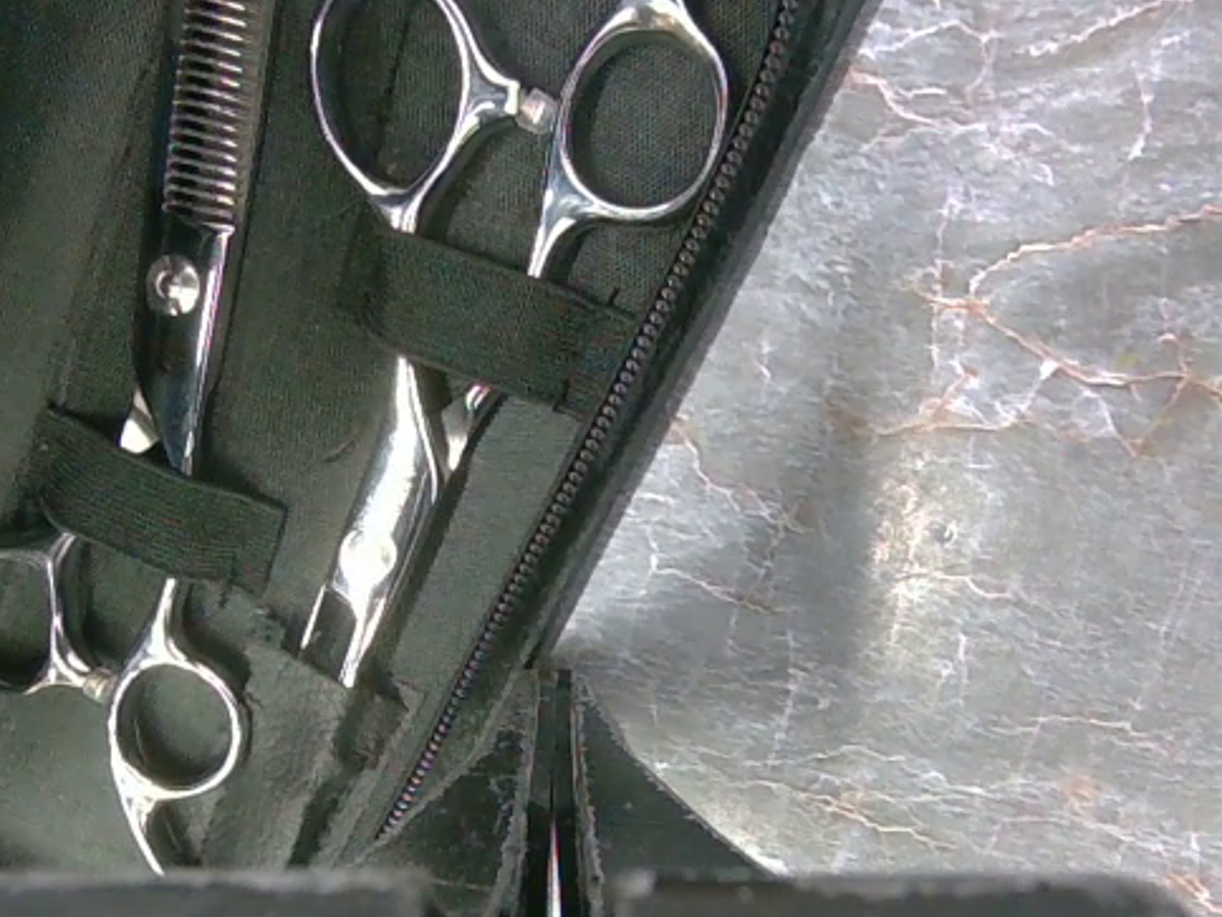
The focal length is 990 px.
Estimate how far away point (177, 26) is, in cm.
13.4
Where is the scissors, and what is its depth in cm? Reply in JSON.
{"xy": [427, 438], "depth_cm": 14.3}
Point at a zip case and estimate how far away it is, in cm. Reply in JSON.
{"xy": [253, 306], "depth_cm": 14.4}
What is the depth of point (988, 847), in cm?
14.6
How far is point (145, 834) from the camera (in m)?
0.17
